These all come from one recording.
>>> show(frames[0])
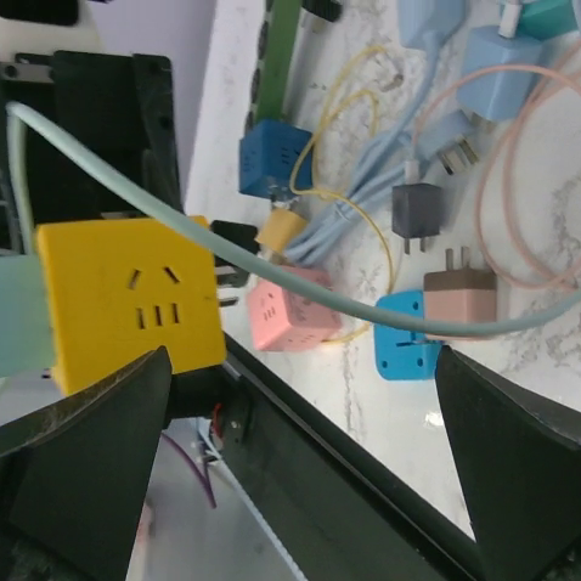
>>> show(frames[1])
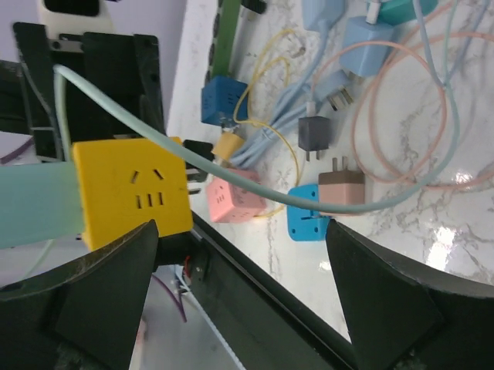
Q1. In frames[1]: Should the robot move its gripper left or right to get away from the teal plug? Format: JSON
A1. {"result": "left"}

